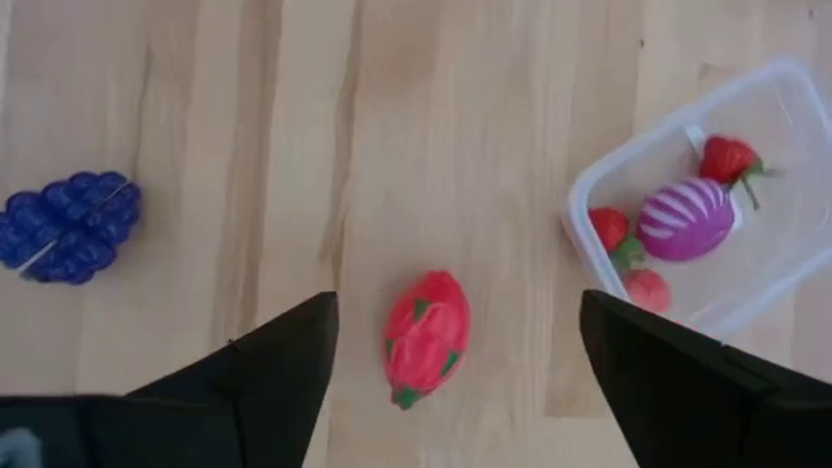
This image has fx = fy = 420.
Query: If the red toy dragon fruit at (429, 320) and the red strawberry at (611, 222) traded places in a tray, with the red strawberry at (611, 222) moving to where the red toy dragon fruit at (429, 320) is, which way in the image would the red strawberry at (611, 222) move, right or left?
Result: Left.
Query: If the picture were gradually cropped from its right side, which of the red toy dragon fruit at (429, 320) or the magenta white-striped toy at (685, 216) would survive longer?
Result: The red toy dragon fruit.
Query: Would someone who claims the red strawberry at (611, 222) lies left of the image centre be mistaken?
Result: Yes.
